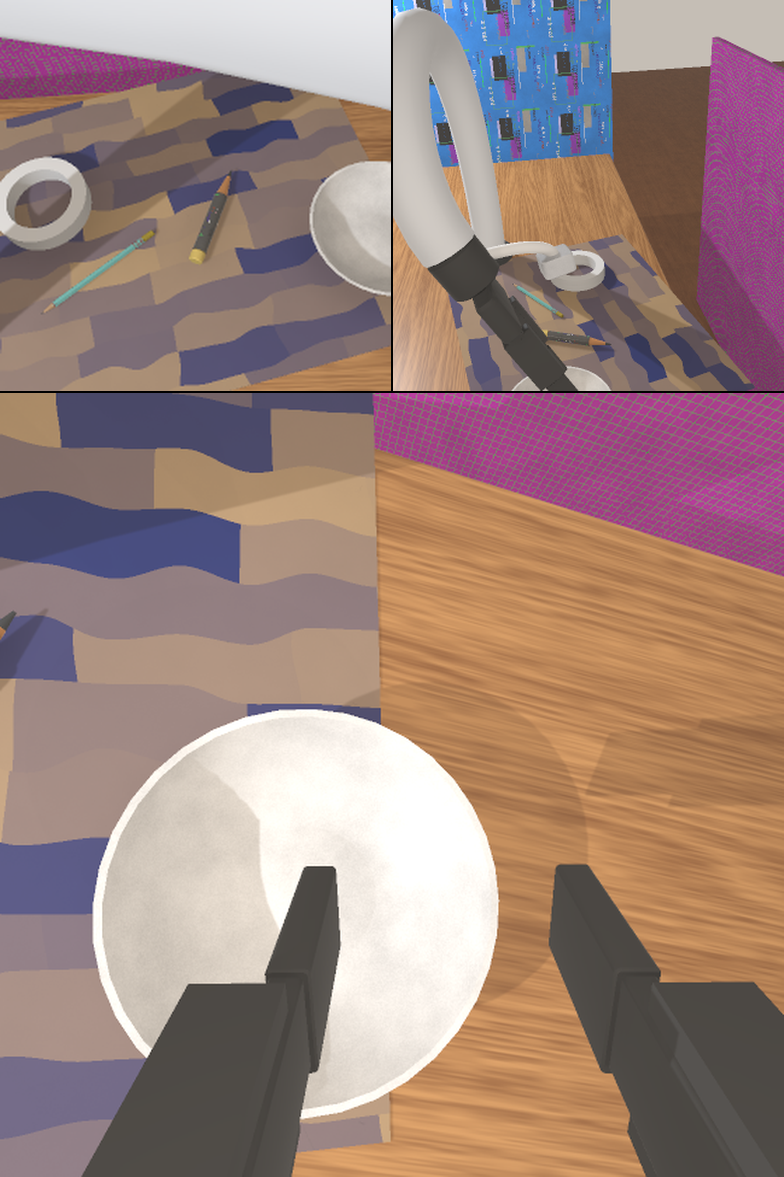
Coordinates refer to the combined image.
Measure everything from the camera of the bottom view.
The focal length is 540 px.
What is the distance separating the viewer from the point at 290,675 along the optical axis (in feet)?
0.85

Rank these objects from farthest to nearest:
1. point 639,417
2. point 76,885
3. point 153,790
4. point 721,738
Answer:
1. point 639,417
2. point 721,738
3. point 76,885
4. point 153,790

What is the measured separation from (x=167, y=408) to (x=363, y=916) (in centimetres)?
26.5

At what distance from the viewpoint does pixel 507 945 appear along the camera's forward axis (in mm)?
259

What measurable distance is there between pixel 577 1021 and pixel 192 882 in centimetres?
19.0

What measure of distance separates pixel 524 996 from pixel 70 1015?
0.20 metres

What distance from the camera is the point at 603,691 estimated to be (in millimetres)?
288

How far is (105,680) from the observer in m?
0.24

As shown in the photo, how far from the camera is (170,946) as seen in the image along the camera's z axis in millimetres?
216

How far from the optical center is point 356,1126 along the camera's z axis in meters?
0.23

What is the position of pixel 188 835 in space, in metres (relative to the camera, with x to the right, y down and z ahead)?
(-0.084, 0.021, 0.223)

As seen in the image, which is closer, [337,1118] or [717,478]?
[337,1118]

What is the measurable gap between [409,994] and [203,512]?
9.61 inches

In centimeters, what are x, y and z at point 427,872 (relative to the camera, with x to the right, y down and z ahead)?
(1.6, 3.9, 24.0)

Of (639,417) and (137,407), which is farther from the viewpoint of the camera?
(639,417)

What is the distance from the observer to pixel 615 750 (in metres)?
0.28

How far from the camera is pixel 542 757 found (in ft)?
0.91
